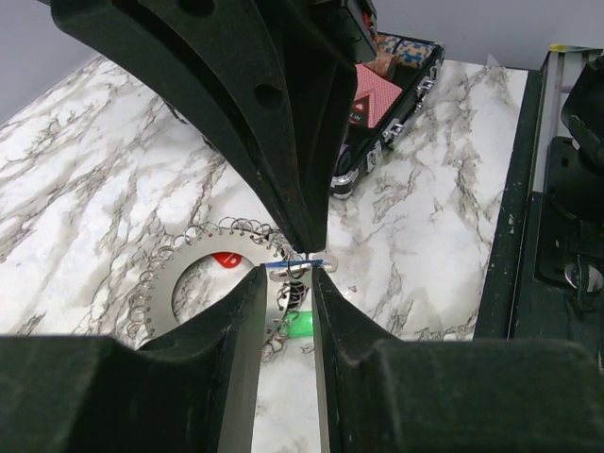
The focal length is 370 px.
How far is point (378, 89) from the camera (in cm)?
47.6
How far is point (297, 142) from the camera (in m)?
0.140
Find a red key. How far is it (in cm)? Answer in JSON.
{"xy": [225, 258], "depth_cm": 37.3}
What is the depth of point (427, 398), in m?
0.030
